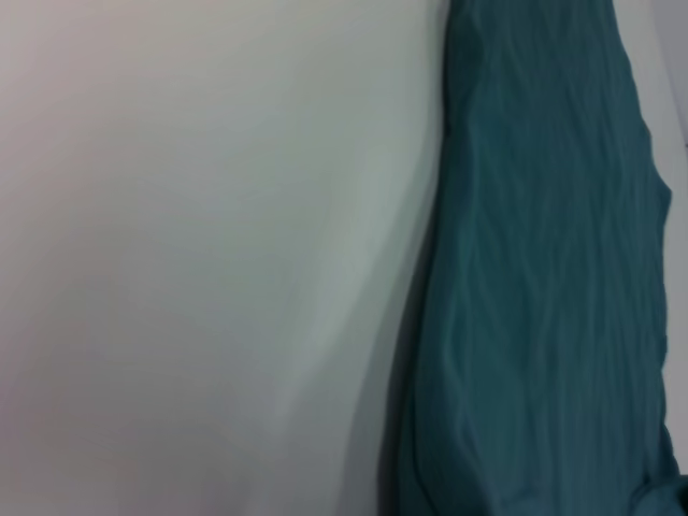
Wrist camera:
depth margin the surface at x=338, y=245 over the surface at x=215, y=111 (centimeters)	4.0
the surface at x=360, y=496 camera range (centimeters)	20.4
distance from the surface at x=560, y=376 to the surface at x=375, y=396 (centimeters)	19.8
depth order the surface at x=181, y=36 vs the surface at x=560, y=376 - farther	surface at x=560, y=376
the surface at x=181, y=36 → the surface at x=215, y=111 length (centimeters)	1.9
